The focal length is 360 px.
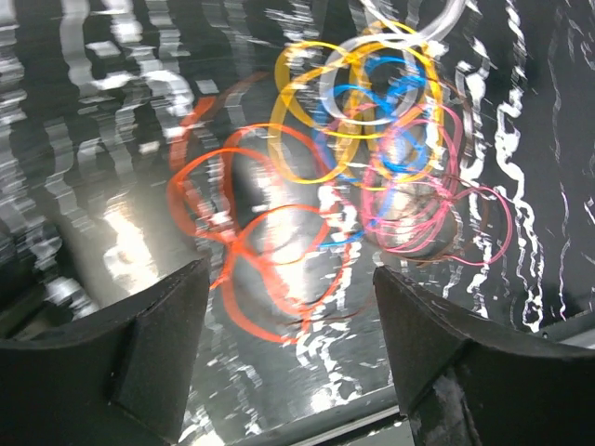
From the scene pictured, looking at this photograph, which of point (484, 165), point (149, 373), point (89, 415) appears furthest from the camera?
point (484, 165)

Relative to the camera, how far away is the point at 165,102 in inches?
9.83

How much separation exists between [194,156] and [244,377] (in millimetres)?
185

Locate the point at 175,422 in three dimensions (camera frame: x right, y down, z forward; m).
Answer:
(-0.037, 0.058, 0.107)

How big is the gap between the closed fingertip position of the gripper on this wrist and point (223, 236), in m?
0.139

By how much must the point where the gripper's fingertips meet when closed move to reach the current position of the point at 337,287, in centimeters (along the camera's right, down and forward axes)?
(3.4, 3.3, 15.8)

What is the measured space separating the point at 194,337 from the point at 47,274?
0.618ft

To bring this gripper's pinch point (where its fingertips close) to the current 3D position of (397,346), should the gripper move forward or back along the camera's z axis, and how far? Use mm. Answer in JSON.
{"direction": "back", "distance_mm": 28}

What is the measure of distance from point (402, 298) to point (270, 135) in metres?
0.187

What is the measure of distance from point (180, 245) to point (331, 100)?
0.158m

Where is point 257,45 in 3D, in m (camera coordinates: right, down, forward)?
(-0.029, -0.129, 0.257)

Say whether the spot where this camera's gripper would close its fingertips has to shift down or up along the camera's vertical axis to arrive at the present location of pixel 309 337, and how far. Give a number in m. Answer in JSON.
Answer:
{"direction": "down", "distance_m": 0.076}

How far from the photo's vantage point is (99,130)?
24.3 cm

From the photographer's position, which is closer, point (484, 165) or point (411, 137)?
point (411, 137)

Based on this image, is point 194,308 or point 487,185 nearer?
point 194,308

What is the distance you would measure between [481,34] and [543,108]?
9.1 cm

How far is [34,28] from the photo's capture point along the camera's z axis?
0.224m

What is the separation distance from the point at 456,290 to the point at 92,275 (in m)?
0.307

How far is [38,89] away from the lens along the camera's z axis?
0.231 metres

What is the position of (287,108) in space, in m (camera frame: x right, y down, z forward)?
(-0.008, -0.088, 0.270)

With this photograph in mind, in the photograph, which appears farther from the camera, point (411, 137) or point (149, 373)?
point (411, 137)

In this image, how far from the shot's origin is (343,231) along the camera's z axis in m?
0.299

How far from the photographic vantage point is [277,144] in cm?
27.3

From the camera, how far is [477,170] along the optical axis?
0.319 metres

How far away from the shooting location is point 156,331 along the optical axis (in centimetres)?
9.0

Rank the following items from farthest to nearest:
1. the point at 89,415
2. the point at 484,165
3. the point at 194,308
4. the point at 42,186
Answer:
1. the point at 484,165
2. the point at 42,186
3. the point at 194,308
4. the point at 89,415

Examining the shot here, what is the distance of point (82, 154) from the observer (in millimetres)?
243
